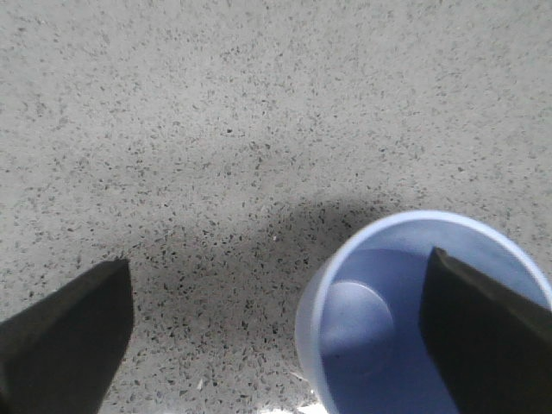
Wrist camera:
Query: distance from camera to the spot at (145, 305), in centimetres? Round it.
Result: 22 centimetres.
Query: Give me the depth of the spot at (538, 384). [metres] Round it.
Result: Estimated at 0.07 metres.
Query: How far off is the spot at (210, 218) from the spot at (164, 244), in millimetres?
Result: Around 28 millimetres.
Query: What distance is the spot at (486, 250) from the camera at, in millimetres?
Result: It's 141 millimetres away.
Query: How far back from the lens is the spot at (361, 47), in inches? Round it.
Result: Close to 11 inches.
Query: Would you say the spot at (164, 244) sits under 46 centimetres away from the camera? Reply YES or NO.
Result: YES
